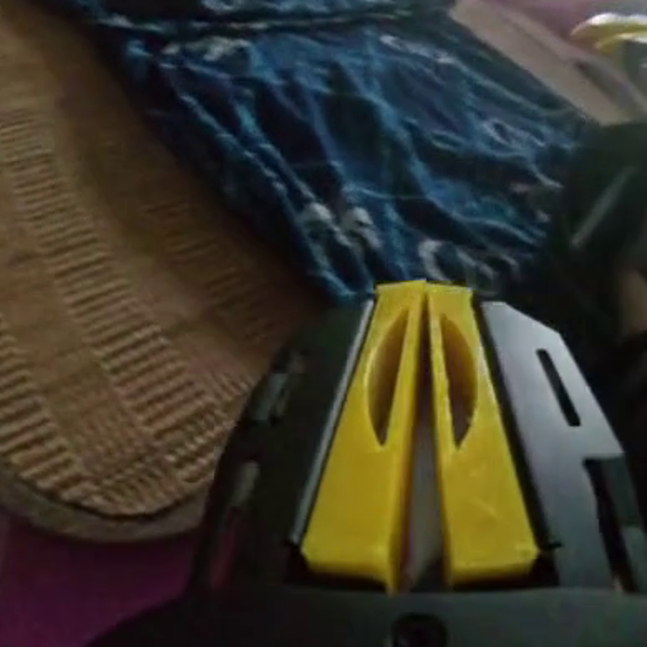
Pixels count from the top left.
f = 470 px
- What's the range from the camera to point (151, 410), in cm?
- 25.2 centimeters
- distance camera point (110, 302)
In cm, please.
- 28.0 centimeters
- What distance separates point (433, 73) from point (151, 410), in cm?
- 53.8 centimeters
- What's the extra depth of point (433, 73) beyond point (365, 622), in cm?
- 50.3 centimeters
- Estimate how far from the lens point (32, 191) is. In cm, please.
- 30.4 centimeters
